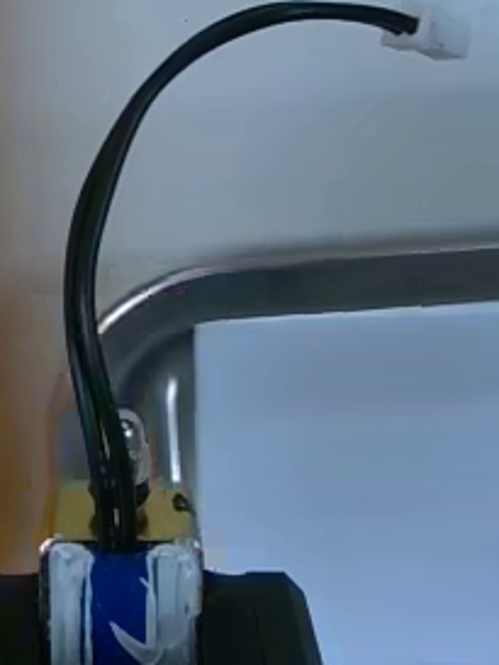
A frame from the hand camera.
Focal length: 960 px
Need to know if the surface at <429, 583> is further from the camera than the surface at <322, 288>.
Yes.
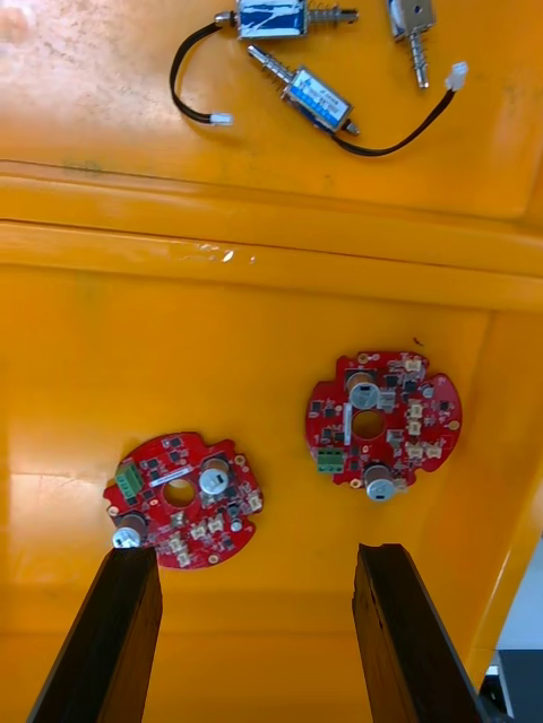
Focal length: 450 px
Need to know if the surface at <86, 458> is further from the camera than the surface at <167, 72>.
Yes.
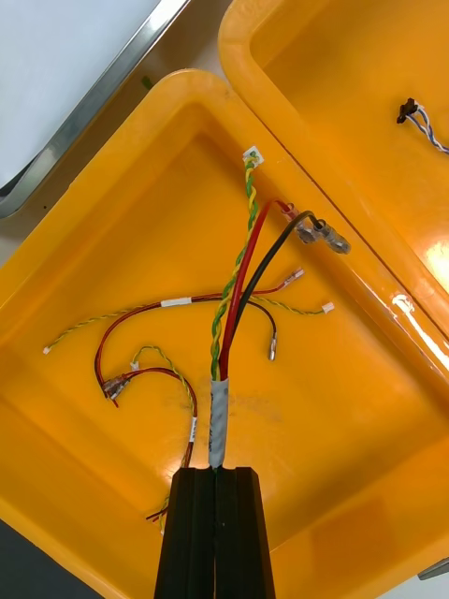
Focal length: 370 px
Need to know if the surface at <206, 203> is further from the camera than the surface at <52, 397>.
No.
